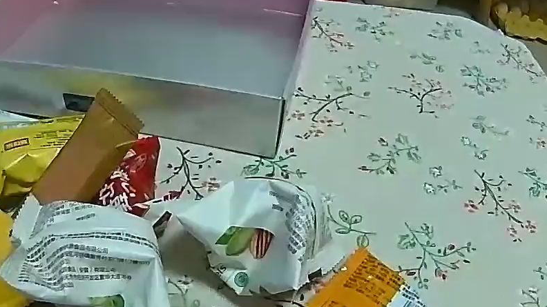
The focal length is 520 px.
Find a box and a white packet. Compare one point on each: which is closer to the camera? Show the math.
Box: pixel (196, 41), depth ≈ 40.5 cm
White packet: pixel (88, 259), depth ≈ 19.9 cm
Comparison: 19.9 < 40.5
Answer: white packet
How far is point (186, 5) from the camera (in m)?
0.444
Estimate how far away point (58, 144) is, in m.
0.280
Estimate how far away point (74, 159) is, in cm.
26.1
